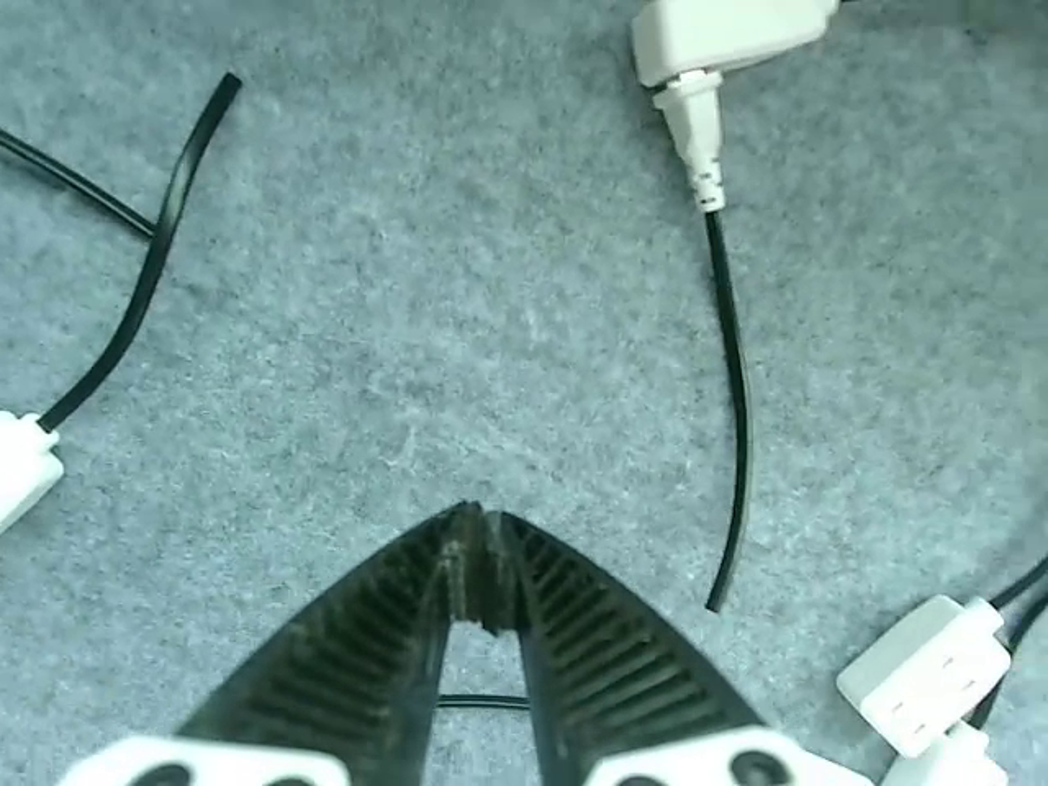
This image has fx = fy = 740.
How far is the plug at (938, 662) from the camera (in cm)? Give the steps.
Physical size ≈ 5.6 cm
Edges: (869, 723), (996, 612)
Size in the image = sqrt((996 - 869)^2 + (723 - 612)^2) = 169 px
Depth = focal length * physical size / size in the image = 740 * 5.6 / 169 = 24.5 cm
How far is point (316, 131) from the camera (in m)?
0.227
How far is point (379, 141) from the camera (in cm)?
22.9
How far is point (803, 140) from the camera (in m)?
0.236
